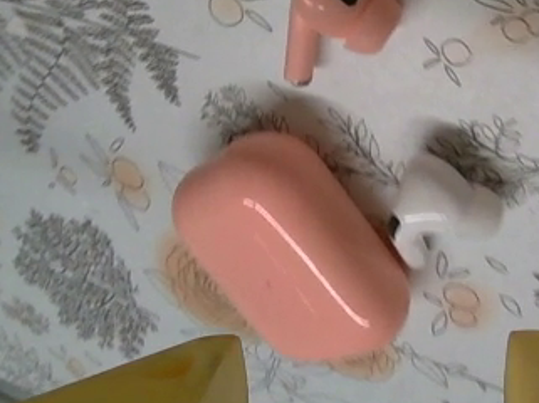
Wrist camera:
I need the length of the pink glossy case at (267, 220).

~0.057 m

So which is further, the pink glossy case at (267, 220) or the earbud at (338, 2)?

the pink glossy case

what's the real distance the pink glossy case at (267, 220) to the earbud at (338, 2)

~0.051 m

